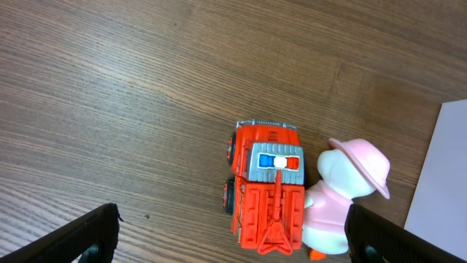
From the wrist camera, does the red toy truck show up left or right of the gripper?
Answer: right
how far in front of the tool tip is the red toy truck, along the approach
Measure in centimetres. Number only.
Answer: 6.2
